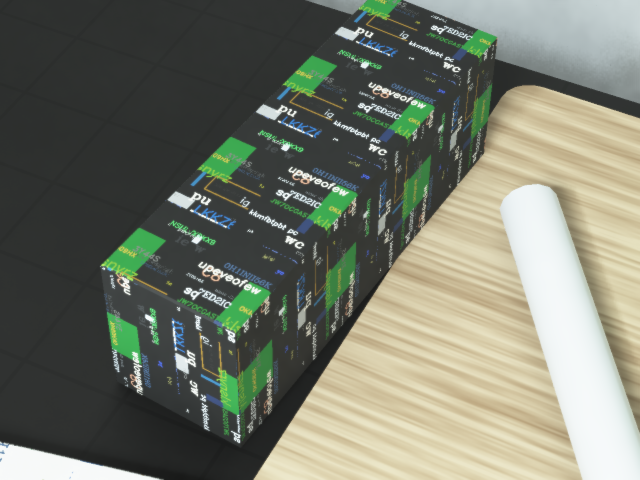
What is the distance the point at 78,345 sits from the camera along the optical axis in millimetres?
609

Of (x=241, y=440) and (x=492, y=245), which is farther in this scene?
(x=492, y=245)

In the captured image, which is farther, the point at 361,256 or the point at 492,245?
the point at 492,245

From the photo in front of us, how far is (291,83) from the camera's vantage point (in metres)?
0.615

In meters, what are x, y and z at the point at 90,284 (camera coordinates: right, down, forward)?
(-0.095, 0.018, 0.631)

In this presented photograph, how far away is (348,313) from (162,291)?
0.104 meters

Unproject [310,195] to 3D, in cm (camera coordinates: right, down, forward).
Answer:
(-0.4, -1.7, 57.1)

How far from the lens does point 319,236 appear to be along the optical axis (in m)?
0.558

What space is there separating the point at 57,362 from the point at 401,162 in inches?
6.16

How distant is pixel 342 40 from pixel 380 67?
0.023 meters

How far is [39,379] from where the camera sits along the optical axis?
597 mm

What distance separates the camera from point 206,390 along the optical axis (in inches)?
22.09

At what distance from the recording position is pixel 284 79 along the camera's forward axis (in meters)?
0.721

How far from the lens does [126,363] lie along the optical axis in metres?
0.582

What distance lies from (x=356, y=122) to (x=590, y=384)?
136 mm

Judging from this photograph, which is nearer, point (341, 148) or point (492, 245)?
point (341, 148)

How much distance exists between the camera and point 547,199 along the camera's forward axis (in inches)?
24.89

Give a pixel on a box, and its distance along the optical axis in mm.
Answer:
[298, 216], 564 mm
